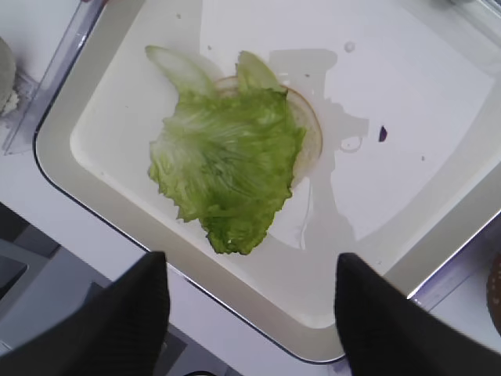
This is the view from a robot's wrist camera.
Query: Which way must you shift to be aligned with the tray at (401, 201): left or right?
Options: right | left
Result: right
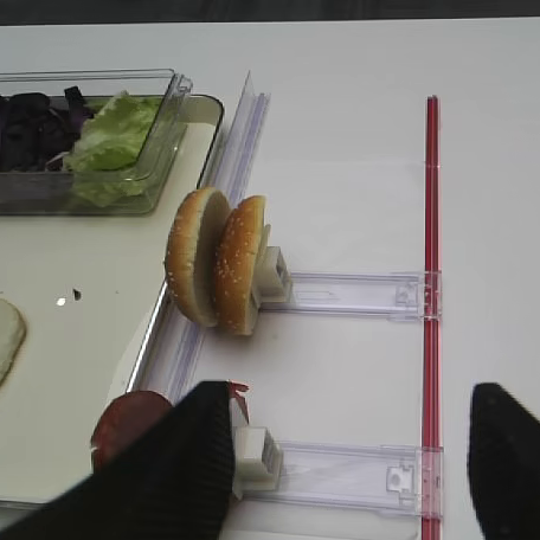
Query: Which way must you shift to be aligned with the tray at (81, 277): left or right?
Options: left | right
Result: left
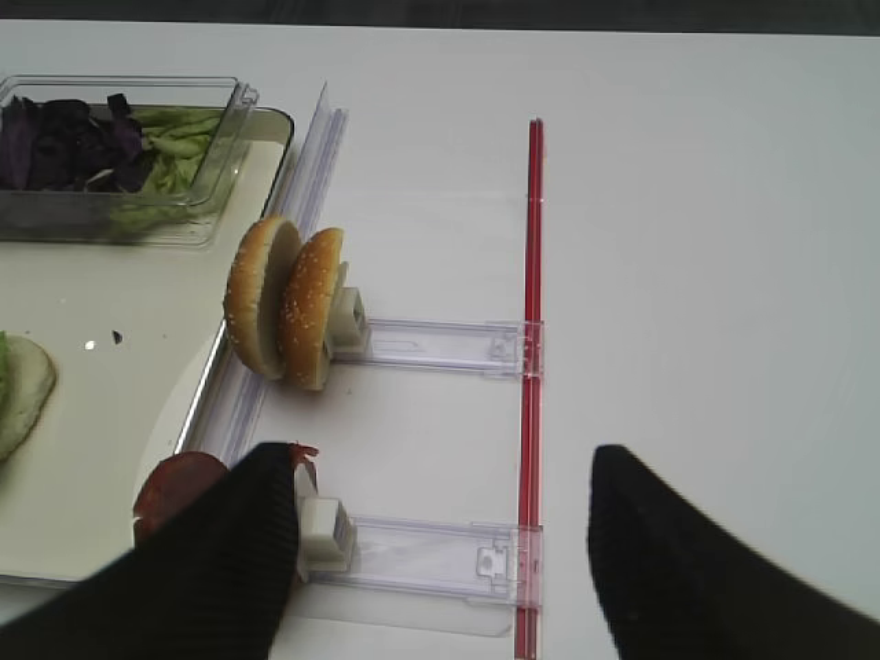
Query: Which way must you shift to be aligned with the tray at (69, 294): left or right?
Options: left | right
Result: left
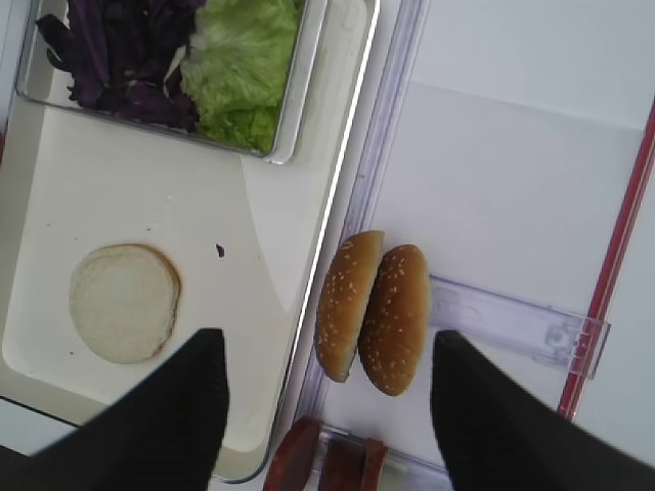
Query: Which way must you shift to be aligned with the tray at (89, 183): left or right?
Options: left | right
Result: left
